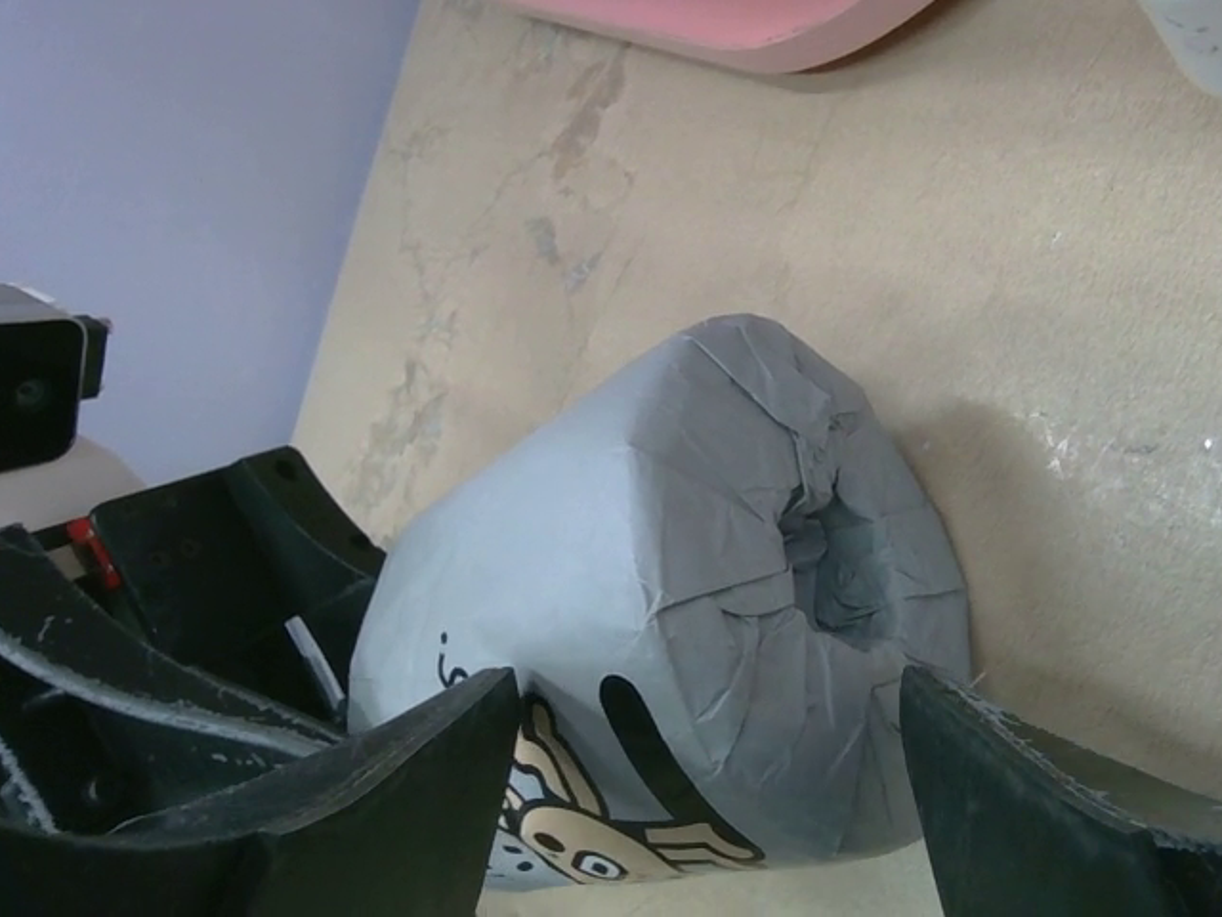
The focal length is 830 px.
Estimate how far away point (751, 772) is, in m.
0.133
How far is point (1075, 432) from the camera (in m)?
0.183
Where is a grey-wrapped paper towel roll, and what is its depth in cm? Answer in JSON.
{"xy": [692, 554], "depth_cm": 13.7}
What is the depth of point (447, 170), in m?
0.478
